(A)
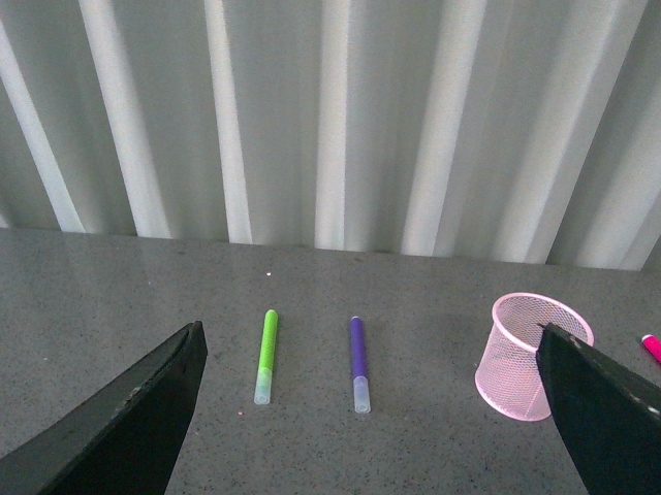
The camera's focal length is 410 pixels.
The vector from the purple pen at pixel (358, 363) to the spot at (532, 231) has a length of 0.374 m.
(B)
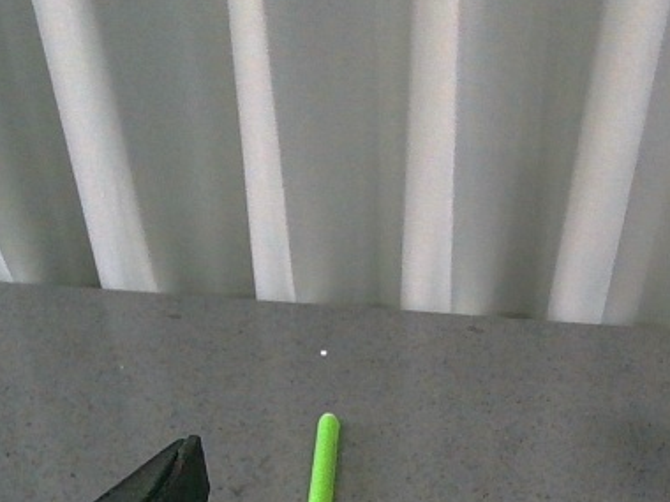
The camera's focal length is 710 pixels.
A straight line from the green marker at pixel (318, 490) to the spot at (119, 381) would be 0.216 m long.
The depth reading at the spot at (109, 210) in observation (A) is 0.706 m.
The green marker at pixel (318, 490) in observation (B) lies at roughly 0.451 m from the camera.
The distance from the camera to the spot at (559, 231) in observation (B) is 0.645 m.
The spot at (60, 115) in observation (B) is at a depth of 0.651 m.
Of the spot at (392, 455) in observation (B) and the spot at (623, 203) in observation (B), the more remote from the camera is the spot at (623, 203) in observation (B).
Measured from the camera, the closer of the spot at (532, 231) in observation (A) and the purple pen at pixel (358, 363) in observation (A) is the purple pen at pixel (358, 363) in observation (A).
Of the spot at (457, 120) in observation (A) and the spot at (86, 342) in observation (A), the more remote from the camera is the spot at (457, 120) in observation (A).
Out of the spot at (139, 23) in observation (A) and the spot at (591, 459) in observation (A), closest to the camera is the spot at (591, 459) in observation (A).
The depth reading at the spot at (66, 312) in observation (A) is 0.520 m.
